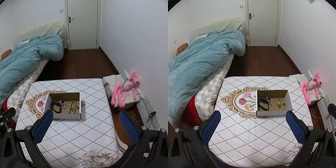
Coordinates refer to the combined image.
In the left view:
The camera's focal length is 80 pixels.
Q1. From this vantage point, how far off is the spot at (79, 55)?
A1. I'd say 190 centimeters.

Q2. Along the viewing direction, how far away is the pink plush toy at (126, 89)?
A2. It's roughly 78 centimeters from the lens.

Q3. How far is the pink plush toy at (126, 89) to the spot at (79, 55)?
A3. 147 centimeters or so.

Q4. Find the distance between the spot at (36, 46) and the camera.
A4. Roughly 71 centimeters from the viewpoint.

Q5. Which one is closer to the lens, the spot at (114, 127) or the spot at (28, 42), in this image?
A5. I'd say the spot at (114, 127).

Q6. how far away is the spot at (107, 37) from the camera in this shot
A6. The spot at (107, 37) sits about 149 centimeters away.

